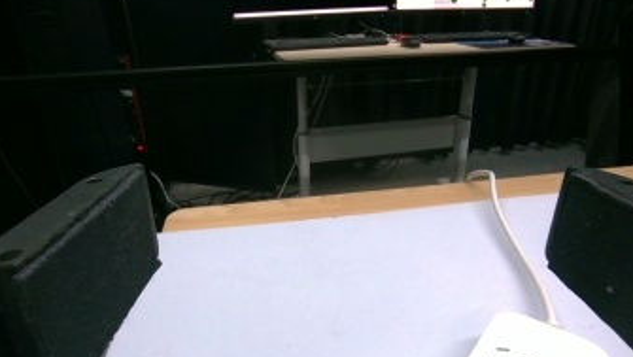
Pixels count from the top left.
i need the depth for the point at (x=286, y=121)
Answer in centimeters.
223 cm

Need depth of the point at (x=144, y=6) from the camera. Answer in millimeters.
1851 mm

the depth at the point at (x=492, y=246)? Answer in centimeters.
40 cm

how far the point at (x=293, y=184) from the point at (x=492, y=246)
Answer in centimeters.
187 cm

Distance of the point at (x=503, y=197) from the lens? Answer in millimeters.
517 mm

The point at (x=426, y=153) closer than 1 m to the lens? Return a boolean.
false

